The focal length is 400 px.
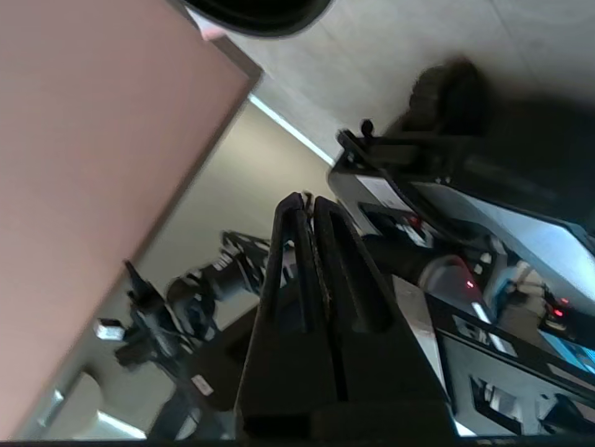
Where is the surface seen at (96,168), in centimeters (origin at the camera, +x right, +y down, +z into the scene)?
(-45.7, -12.5, 87.9)

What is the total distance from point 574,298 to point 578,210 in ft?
0.512

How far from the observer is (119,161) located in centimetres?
90.4

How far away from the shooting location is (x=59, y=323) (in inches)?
33.73

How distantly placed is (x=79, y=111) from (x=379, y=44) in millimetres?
646

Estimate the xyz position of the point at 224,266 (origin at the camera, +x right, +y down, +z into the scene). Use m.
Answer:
(-0.140, 0.081, 0.741)

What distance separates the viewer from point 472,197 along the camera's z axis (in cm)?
53.7

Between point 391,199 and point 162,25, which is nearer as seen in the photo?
point 391,199

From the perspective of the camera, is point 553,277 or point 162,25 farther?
point 162,25

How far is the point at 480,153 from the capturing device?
1.865 feet

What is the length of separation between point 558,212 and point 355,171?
0.939ft

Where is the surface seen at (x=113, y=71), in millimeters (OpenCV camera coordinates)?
(-417, -342, 875)

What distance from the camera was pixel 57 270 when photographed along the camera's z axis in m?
0.845

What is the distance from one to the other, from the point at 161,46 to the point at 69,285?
1.923 feet

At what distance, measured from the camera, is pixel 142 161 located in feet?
3.048

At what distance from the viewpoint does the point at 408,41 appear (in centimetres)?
66.7

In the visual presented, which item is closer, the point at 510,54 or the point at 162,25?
the point at 510,54

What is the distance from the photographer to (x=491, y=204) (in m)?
0.528

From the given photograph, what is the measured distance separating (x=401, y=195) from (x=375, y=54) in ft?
1.001

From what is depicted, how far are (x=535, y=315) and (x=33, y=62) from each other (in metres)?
1.083

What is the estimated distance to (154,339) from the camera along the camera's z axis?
27.27 inches
